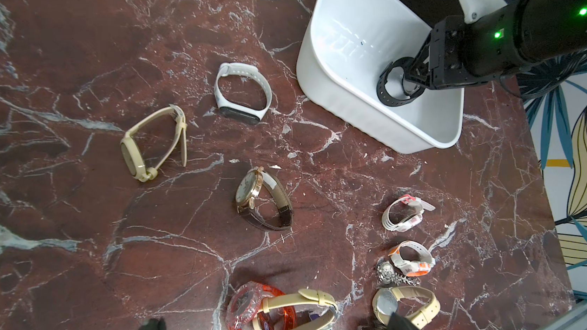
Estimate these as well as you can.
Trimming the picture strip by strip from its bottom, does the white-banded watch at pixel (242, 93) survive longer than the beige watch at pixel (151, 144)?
Yes
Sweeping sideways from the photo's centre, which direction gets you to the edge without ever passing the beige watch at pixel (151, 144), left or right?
Right
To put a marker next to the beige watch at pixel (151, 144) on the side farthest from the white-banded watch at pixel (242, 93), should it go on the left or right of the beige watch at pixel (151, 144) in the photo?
Left
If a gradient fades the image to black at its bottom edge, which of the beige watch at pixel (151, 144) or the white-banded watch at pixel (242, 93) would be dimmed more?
The beige watch
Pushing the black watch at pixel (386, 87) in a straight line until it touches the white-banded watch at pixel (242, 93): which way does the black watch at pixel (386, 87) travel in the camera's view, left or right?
Left
